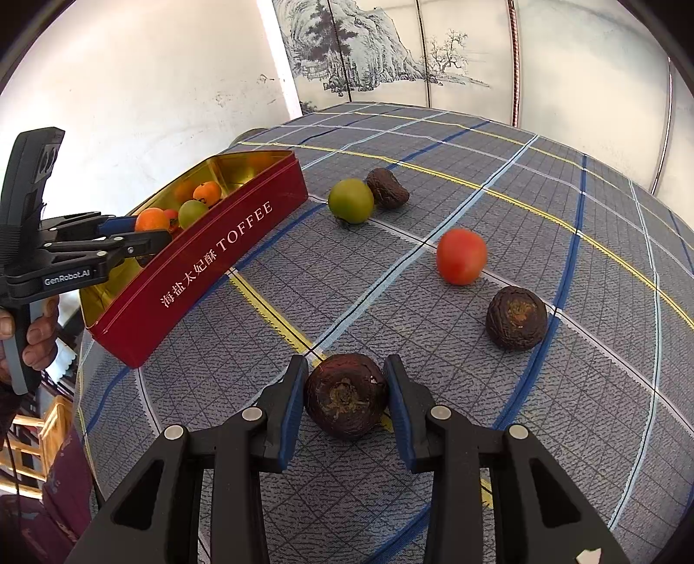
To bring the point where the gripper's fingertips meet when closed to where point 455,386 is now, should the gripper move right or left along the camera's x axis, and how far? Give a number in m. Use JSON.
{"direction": "right", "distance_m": 0.052}

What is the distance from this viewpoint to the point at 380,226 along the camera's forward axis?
0.20 metres

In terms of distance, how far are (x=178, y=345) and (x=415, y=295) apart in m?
0.16

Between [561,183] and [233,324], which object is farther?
[561,183]

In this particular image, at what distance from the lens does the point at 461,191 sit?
223 millimetres

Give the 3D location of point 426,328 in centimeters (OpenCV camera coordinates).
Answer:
(4.4, 1.8, 14.0)

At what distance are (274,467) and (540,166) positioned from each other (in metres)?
0.40

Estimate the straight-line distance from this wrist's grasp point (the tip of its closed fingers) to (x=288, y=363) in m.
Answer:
0.03

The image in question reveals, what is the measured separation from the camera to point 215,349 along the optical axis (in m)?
0.15

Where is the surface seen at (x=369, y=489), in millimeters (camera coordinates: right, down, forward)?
(10, 83, 92)

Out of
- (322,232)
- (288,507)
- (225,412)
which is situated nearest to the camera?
(288,507)

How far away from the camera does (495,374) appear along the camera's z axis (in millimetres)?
115

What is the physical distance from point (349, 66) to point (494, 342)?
4.925ft

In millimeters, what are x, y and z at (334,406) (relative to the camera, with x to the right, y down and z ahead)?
(-4, 43, 98)

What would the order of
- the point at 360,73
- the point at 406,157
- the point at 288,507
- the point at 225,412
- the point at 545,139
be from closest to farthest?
the point at 288,507, the point at 225,412, the point at 406,157, the point at 545,139, the point at 360,73

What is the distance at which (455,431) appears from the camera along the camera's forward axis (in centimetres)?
6.5

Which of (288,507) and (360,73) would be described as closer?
(288,507)

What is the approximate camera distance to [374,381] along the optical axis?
0.10 meters

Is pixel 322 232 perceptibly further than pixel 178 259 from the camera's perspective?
Yes

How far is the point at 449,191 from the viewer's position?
0.23 metres

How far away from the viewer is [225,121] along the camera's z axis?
1302mm

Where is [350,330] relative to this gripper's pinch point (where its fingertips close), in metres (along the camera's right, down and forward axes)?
(0.002, -0.017, 0.019)

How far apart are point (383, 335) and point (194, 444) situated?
106 mm

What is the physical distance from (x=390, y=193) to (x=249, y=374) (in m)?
0.16

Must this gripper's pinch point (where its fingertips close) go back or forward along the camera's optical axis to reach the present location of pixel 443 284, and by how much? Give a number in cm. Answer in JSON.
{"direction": "forward", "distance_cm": 2.8}

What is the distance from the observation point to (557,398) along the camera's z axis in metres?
0.10

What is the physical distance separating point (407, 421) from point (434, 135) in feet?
1.34
